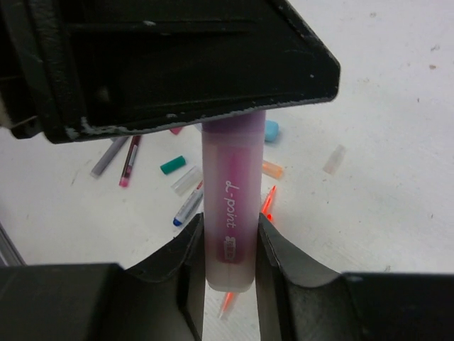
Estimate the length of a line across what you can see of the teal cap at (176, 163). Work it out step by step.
Real size ≈ 3.3 cm
Edge pixels: (161, 171), (185, 159)
Apparent size = √((185 - 161)² + (171 - 159)²) = 27 px
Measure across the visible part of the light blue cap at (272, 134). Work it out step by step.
Real size ≈ 2.5 cm
Edge pixels: (272, 121), (272, 142)
Apparent size = 142 - 121 = 21 px
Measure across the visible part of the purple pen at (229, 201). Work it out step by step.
Real size ≈ 2.3 cm
Edge pixels: (203, 201), (259, 201)
Apparent size = 259 - 203 = 56 px
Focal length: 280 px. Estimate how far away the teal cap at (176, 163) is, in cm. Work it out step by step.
Distance from the camera = focal length × real size / apparent size = 280 × 3.3 / 27 = 34.2 cm
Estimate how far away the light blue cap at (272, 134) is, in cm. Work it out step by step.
Distance from the camera = focal length × real size / apparent size = 280 × 2.5 / 21 = 33.3 cm
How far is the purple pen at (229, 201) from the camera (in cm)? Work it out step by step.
Distance from the camera = focal length × real size / apparent size = 280 × 2.3 / 56 = 11.5 cm
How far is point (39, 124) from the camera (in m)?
0.061
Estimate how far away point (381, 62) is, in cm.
33.2
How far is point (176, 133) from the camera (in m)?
0.372
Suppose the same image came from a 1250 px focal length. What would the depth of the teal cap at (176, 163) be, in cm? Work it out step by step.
Distance from the camera = focal length × real size / apparent size = 1250 × 3.3 / 27 = 152.8 cm
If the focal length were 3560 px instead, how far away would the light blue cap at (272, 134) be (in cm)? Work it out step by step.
Distance from the camera = focal length × real size / apparent size = 3560 × 2.5 / 21 = 423.8 cm
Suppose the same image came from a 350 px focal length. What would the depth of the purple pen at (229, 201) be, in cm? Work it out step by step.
Distance from the camera = focal length × real size / apparent size = 350 × 2.3 / 56 = 14.4 cm
